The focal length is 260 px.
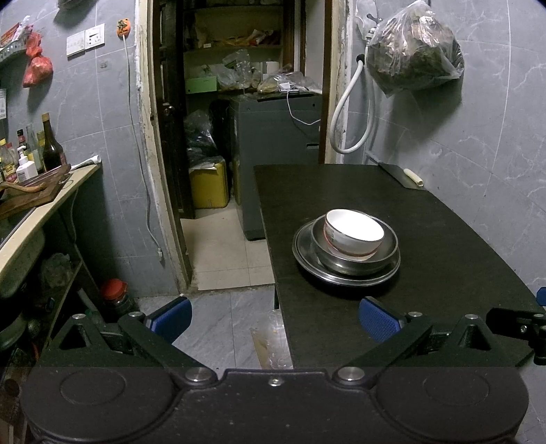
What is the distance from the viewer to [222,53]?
1741 millimetres

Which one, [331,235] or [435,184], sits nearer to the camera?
[331,235]

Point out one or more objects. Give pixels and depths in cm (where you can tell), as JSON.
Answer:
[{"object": "yellow container", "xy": [208, 184], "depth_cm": 183.4}, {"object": "white bowl", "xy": [352, 235], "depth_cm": 32.6}, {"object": "black table", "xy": [446, 240], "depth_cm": 44.3}, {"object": "steel bowl", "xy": [386, 240], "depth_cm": 35.2}, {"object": "pale counter", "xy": [36, 219]}]

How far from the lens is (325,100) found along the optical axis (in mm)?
985

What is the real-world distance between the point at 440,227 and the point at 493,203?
0.146m

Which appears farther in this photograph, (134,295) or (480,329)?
(134,295)

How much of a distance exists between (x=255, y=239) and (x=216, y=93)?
120.0cm

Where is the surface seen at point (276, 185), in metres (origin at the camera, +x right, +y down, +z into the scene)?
(0.007, -0.087, 0.622)

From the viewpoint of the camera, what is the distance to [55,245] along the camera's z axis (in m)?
0.806

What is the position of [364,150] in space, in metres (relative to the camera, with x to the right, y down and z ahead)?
(0.366, -0.290, 0.979)

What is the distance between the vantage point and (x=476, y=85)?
1.289ft

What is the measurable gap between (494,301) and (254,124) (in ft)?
4.046

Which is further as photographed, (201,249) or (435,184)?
(201,249)

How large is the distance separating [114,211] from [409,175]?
3.648 ft

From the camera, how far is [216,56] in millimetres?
1745

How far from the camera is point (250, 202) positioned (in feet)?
4.954

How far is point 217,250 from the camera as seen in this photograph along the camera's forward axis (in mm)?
1566

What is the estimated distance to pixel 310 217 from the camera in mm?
506
